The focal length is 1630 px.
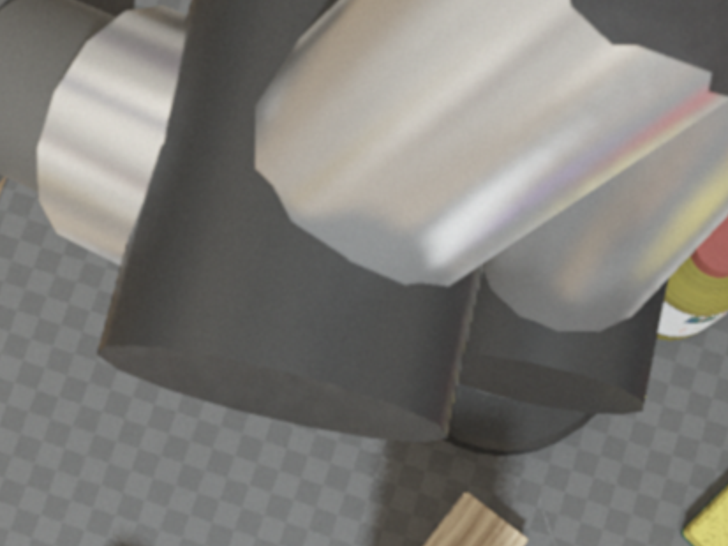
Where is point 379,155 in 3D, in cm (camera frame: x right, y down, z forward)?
(0.4, -2.7, 37.6)

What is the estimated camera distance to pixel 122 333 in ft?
1.369

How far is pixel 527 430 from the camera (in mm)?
844

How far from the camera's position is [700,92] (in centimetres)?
33.8

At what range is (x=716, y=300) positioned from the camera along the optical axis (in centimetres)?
81.2

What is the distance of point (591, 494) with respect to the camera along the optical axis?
87.5 cm

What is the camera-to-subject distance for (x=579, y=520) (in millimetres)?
871

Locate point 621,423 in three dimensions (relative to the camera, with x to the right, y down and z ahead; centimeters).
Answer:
(13.9, 8.2, 88.4)

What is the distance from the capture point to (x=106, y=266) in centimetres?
88.5

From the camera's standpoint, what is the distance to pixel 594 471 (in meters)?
0.877

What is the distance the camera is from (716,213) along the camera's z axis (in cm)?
49.8
